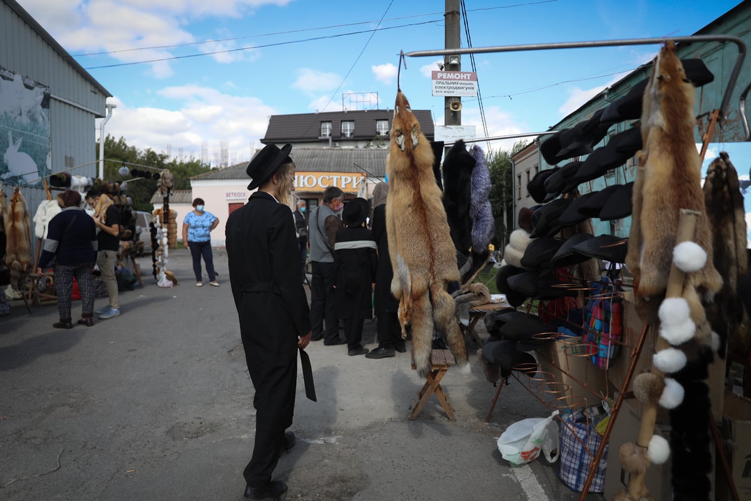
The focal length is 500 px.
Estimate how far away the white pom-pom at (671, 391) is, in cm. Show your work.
Edge pixels: (674, 378), (666, 408)
Real size: about 13.2 cm
Apparent size = sqrt((674 - 666)^2 + (408 - 378)^2) = 31 px
Distance from the camera = focal length * real size / apparent size = 500 * 13.2 / 31 = 212.9 cm
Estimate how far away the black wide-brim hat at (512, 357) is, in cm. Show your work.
Edge pixels: (483, 345), (536, 370)
Real size: about 42.1 cm
Apparent size = sqrt((536 - 483)^2 + (370 - 345)^2) = 59 px
Distance from the camera = focal length * real size / apparent size = 500 * 42.1 / 59 = 356.8 cm
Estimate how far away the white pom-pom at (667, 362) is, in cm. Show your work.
Edge pixels: (652, 360), (687, 360)
Real size: about 14.5 cm
Apparent size = 687 - 652 = 35 px
Distance from the camera = focal length * real size / apparent size = 500 * 14.5 / 35 = 207.1 cm
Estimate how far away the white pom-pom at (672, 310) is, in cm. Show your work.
Edge pixels: (658, 310), (690, 310)
Real size: about 13.1 cm
Apparent size = 690 - 658 = 32 px
Distance from the camera = focal length * real size / apparent size = 500 * 13.1 / 32 = 204.7 cm
